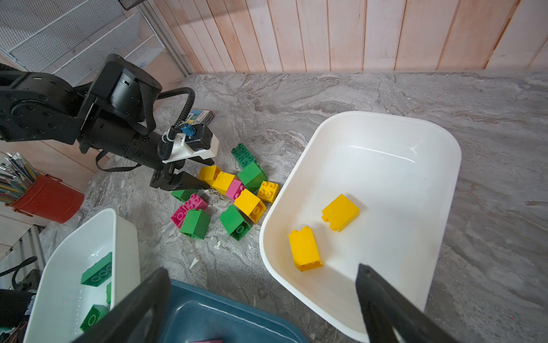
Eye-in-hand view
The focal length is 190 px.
[request] which one is more distant point <484, 260> or point <70, 98>
Answer in JSON.
[reply] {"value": "point <70, 98>"}
[request] which one is more distant point <48, 190> or point <231, 255>
Answer in JSON.
[reply] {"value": "point <48, 190>"}
[request] What's the straight distance from point <48, 190> over to point <143, 249>, in inches? Answer in JSON.
[reply] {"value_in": 14.3}
[request] What's the z-distance of point <279, 125> from the camera, in inches? Answer in JSON.
[reply] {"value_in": 17.0}
[request] what is distance of point <143, 249> to the camera
Report lengths in inches. Answer in JSON.
[reply] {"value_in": 15.2}
[request] Work out how far point <339, 18> is from the camera's viewpoint. Report lengths in inches. Answer in JSON.
[reply] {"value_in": 16.1}
